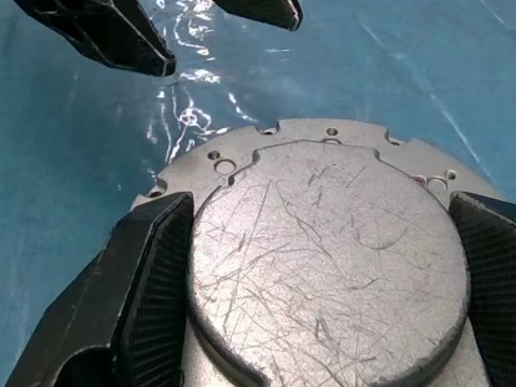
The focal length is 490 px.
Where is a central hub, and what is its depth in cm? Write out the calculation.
Pixel: (330, 280)
Edge pixels: (230, 182), (424, 382)
Size in the image = √((424 − 230)² + (382 − 182)²) = 279 px
Real size ≈ 5.1 cm
Depth = focal length × real size ÷ size in the image = 490 × 5.1 ÷ 279 = 9.0 cm
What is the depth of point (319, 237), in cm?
9.0
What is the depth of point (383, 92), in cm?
22.4
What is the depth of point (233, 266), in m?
0.087
